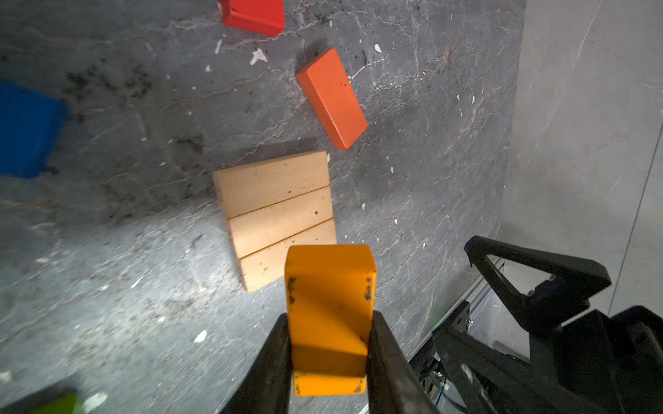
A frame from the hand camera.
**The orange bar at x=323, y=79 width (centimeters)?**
Roughly 3.2 centimeters.

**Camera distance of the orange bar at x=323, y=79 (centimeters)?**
Roughly 15.5 centimeters.

